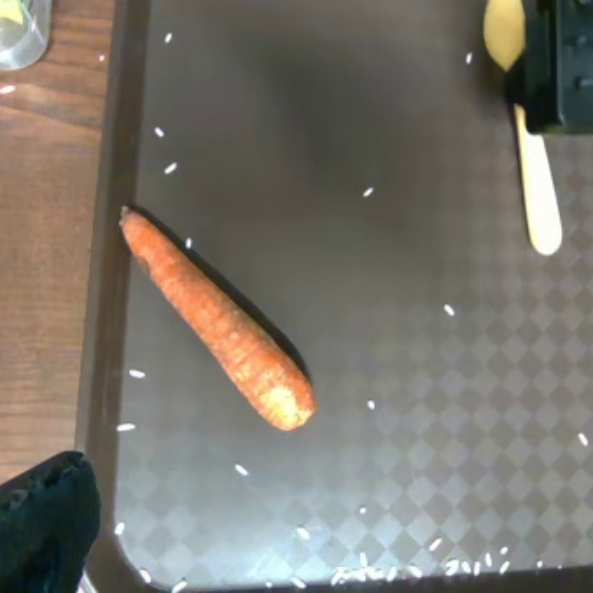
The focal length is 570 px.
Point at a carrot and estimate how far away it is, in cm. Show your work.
Pixel: (266, 375)
Opposite edges: (131, 211), (304, 422)
Span in pixels = sqrt((304 - 131)^2 + (422 - 211)^2) = 273 px
Real span: about 12.9 cm
Distance = focal length * real span / span in pixels = 570 * 12.9 / 273 = 26.9 cm
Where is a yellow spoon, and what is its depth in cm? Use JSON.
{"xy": [502, 25], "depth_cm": 31.9}
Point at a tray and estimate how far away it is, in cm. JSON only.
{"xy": [305, 70], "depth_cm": 30.8}
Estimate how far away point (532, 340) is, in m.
0.307
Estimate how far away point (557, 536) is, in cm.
29.2
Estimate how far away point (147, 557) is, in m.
0.254
